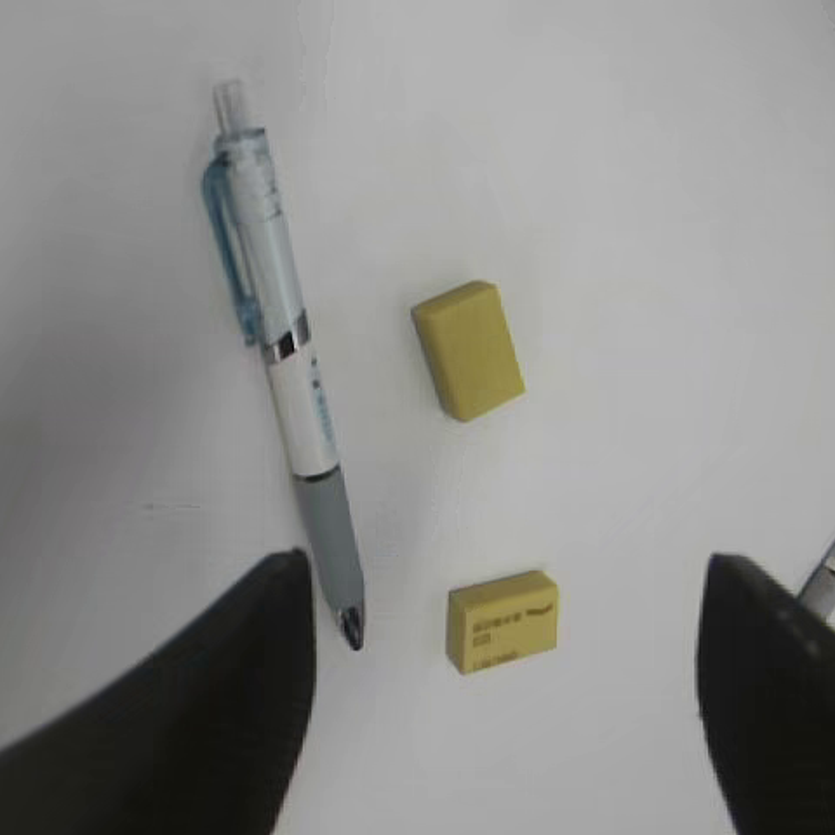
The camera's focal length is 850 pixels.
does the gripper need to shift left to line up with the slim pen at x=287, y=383 yes
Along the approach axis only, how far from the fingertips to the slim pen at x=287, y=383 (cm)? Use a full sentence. Only counting the approach direction, the slim pen at x=287, y=383 is forward of the fingertip plane by 9.0 cm.
